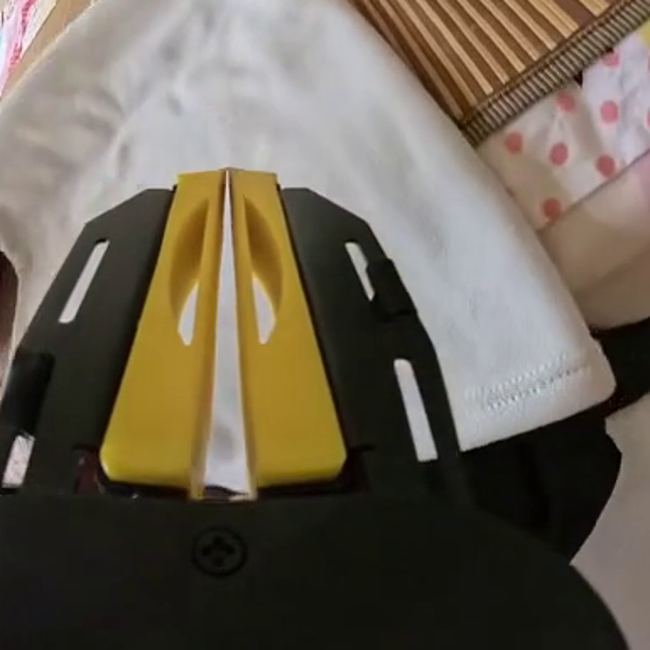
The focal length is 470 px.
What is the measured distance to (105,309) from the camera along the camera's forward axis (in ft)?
0.255

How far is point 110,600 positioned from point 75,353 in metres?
0.040

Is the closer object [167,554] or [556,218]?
[167,554]

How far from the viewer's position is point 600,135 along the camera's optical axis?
181 millimetres

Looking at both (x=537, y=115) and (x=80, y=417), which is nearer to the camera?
(x=80, y=417)

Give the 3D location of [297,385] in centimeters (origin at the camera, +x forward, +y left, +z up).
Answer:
(7.6, 0.4, -1.0)

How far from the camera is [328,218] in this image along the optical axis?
10.2cm

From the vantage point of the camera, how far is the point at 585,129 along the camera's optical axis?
184 mm

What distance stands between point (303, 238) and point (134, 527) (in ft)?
0.210

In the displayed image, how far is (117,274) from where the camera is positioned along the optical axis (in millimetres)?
83

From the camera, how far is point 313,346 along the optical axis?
3.20 inches

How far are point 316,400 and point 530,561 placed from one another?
38 millimetres

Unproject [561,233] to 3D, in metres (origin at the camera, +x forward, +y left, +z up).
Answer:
(0.201, -0.107, 0.034)

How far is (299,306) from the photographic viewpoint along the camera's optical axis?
3.40 inches

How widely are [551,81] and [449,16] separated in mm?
73

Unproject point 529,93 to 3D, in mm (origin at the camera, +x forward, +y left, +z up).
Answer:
(189, -97, 96)

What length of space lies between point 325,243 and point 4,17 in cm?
197.3

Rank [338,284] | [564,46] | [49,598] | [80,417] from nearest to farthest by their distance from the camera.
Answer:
[49,598] < [80,417] < [338,284] < [564,46]

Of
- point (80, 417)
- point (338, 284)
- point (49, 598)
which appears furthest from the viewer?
point (338, 284)

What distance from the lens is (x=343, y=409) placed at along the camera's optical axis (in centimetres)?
7.4

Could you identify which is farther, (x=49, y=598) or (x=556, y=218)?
(x=556, y=218)

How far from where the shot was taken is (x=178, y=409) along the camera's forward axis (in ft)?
0.230
